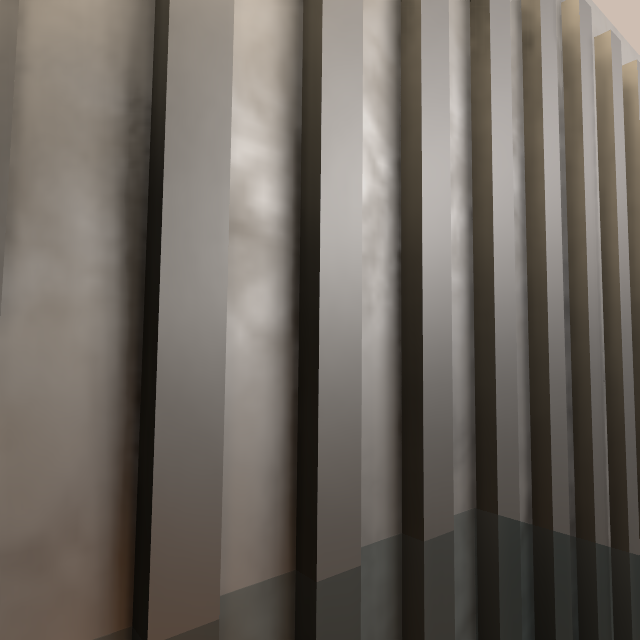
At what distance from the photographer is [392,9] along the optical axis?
370mm

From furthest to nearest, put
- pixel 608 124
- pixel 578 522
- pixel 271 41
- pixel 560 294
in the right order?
pixel 608 124 > pixel 578 522 > pixel 560 294 > pixel 271 41

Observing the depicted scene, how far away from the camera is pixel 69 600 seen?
0.209m

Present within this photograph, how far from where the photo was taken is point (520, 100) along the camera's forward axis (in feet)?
1.618

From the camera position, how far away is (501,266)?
41.5 centimetres

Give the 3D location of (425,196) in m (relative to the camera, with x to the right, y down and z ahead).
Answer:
(0.078, -0.091, 0.352)

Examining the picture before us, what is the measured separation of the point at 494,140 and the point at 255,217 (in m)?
0.254

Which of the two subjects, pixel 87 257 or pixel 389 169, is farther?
pixel 389 169

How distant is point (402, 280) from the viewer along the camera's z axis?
0.360 m

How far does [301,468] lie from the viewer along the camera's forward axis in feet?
0.942

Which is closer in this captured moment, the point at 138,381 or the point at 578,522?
the point at 138,381

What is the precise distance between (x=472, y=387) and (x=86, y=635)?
0.320m

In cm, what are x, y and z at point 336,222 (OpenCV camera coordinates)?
(1.0, -6.0, 29.4)

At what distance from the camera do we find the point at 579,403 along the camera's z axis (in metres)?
0.529

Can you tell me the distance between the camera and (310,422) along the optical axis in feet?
0.928

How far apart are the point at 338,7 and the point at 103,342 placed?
252 mm

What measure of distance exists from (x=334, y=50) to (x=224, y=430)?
241mm

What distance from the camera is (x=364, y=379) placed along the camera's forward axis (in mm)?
331

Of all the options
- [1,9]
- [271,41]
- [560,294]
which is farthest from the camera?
[560,294]

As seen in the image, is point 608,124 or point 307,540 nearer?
point 307,540

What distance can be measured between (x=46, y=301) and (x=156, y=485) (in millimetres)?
95

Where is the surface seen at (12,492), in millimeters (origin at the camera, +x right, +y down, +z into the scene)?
(-128, 72, 198)

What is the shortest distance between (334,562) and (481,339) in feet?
0.738
